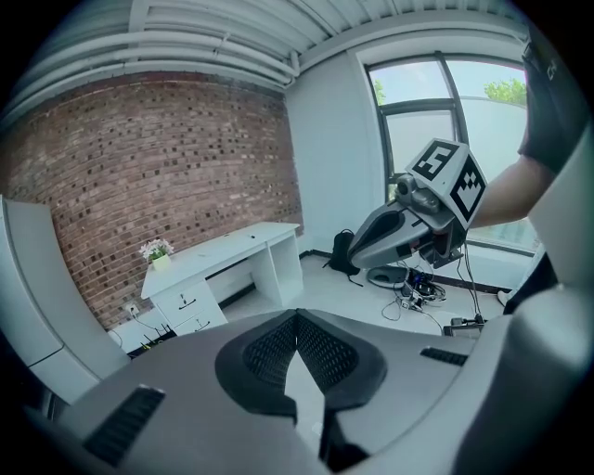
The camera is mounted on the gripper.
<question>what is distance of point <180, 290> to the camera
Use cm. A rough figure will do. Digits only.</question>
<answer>65</answer>
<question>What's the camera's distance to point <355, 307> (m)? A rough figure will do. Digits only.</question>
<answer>1.20</answer>
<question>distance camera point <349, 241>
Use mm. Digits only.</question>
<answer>1557</answer>
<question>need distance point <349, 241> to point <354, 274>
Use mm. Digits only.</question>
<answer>430</answer>
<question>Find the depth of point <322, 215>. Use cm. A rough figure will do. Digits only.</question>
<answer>202</answer>
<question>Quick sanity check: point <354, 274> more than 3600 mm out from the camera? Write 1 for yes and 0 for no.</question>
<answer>0</answer>
